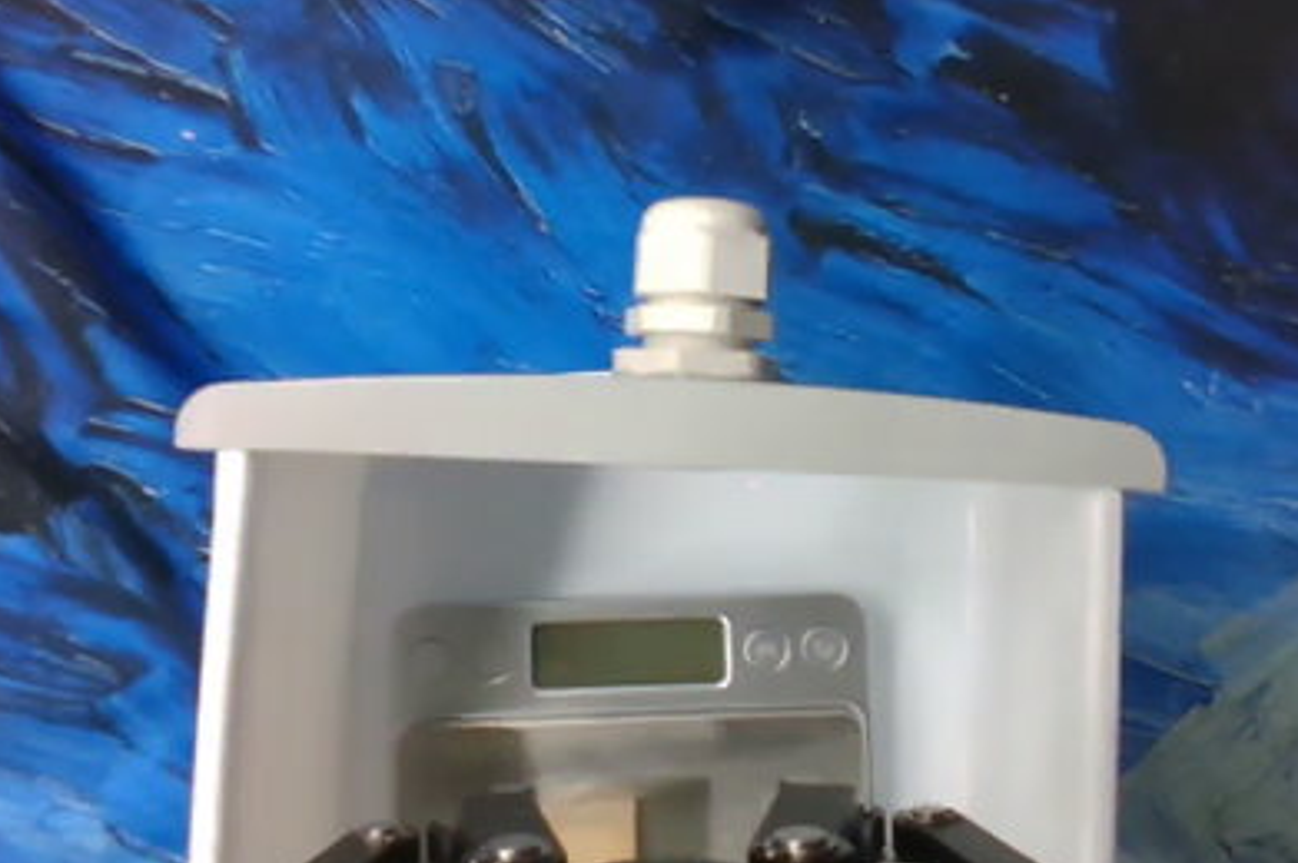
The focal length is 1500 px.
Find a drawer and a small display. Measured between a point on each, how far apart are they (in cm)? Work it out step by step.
Drawer: pixel (277, 638), depth ≈ 27.5 cm
Small display: pixel (645, 652), depth ≈ 32.4 cm
Gap in the image plane ≈ 6.7 cm
Depth gap = 32.4 - 27.5 = 4.9 cm
Straight-line distance = √(gap in the image plane² + depth gap²) = √(6.7² + 4.9²) = 8.3 cm
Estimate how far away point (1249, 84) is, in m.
0.45
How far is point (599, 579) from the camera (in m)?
0.33
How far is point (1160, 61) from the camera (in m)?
0.45
